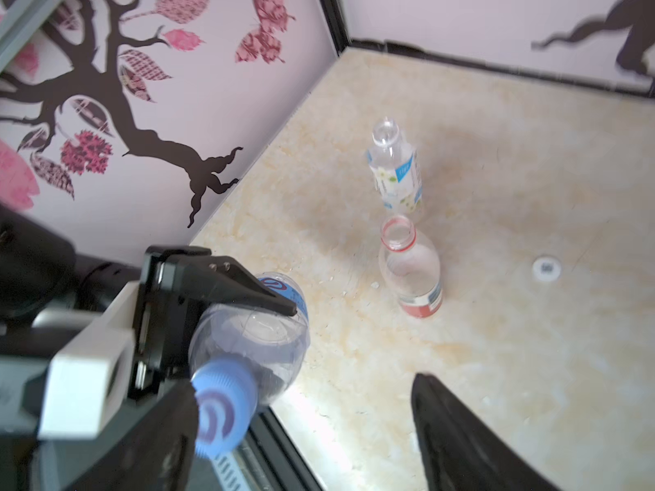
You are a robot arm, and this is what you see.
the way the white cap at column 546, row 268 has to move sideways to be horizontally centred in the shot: left.
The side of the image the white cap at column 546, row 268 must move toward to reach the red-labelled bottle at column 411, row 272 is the left.
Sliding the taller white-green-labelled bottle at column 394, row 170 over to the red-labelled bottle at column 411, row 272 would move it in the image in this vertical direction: down.
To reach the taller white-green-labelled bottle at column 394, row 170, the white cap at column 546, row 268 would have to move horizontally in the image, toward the left.
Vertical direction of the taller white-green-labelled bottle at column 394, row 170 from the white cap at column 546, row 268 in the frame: up
